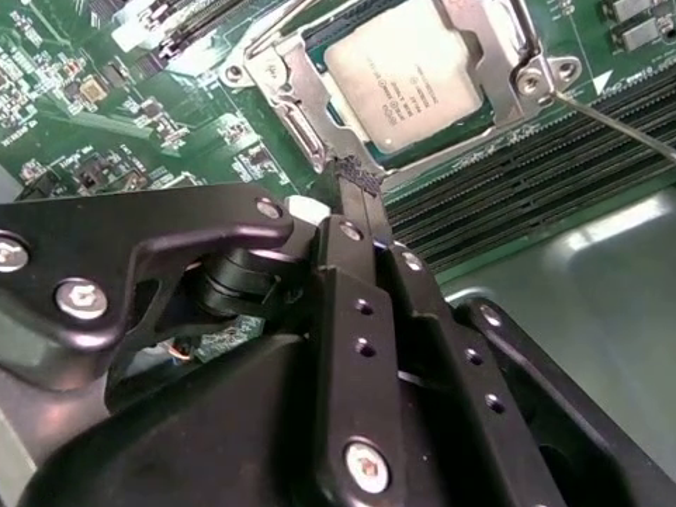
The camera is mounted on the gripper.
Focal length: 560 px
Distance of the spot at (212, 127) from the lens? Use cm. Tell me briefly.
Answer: Roughly 19.2 centimetres.
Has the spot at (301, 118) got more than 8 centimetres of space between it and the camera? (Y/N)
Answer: Y
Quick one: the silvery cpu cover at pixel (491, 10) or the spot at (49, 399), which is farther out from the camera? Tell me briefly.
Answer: The farther one is the silvery cpu cover at pixel (491, 10).
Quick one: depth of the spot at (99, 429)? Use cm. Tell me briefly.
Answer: The camera is 6.3 centimetres from the spot at (99, 429).
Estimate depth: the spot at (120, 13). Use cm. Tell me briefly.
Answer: Estimated at 15.3 centimetres.
